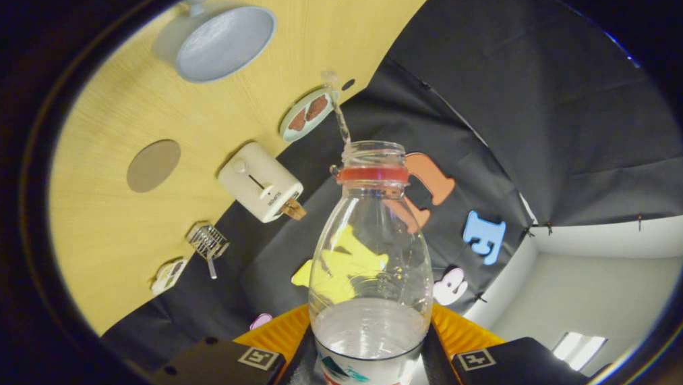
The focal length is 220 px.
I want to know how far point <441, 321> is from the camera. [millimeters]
86 mm
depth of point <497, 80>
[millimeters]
600 mm
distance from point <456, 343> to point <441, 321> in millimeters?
22 mm
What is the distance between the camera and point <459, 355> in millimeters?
51 mm
